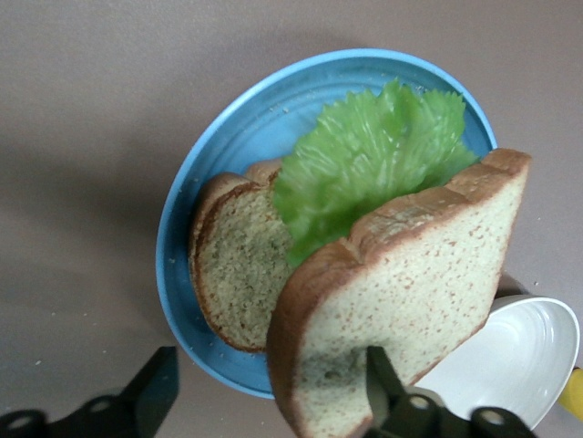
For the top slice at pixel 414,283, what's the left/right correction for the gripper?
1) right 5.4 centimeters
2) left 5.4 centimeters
1
